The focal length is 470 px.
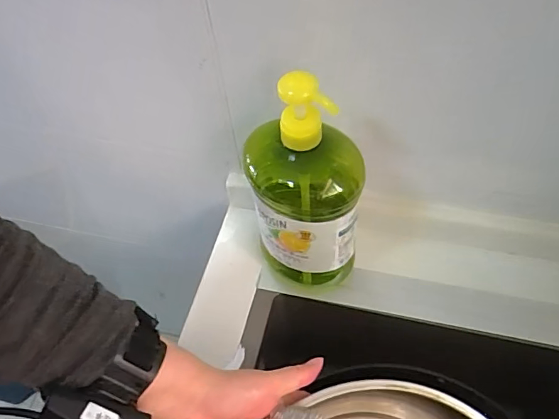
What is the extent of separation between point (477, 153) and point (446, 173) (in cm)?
3.9

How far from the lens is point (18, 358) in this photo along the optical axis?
0.308m

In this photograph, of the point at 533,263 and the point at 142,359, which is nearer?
the point at 142,359

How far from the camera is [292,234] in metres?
0.461

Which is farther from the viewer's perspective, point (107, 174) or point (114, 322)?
point (107, 174)

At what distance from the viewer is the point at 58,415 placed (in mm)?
300

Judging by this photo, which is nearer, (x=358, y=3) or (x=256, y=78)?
(x=358, y=3)

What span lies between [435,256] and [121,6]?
1.408 feet

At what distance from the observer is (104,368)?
0.327 m

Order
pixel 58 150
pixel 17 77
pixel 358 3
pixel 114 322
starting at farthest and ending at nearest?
pixel 58 150
pixel 17 77
pixel 358 3
pixel 114 322

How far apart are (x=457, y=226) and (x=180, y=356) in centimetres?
35.5

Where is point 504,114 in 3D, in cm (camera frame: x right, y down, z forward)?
(23.3, -9.8, 47.9)

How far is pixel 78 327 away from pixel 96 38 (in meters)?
0.293

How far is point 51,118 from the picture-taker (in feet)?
1.836

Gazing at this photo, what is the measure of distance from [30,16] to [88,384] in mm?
356

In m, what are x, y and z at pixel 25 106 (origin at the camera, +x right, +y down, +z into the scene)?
(-0.296, -0.120, 0.549)

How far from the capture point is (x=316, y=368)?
39.8 centimetres

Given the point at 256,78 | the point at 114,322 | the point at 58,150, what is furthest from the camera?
the point at 58,150

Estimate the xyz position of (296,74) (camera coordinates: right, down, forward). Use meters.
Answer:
(0.014, -0.106, 0.366)

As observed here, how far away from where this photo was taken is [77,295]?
322 mm

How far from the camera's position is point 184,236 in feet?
2.358

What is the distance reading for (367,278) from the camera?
1.811ft

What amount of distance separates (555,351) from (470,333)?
0.087 meters
